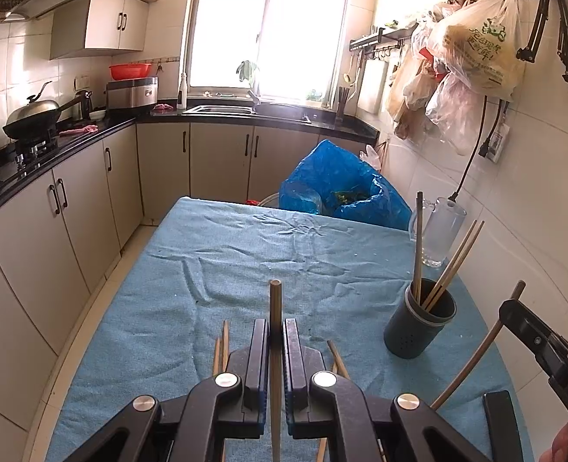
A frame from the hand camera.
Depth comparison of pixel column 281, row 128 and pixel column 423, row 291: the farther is pixel column 281, row 128.
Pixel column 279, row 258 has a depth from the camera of 19.8 inches.
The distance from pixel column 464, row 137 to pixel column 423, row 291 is 22.8 inches.
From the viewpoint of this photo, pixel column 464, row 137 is 25.1 inches away.
